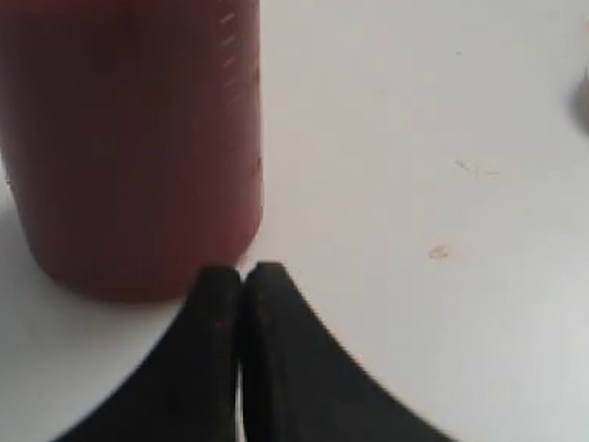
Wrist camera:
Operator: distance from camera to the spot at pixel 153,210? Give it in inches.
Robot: 7.0
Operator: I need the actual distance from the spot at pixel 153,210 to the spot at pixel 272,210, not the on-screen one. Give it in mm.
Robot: 58
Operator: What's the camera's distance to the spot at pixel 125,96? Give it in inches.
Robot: 6.0
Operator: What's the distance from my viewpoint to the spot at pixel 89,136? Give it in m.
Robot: 0.159
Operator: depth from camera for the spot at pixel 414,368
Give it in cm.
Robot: 19.0
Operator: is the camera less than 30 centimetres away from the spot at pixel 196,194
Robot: Yes
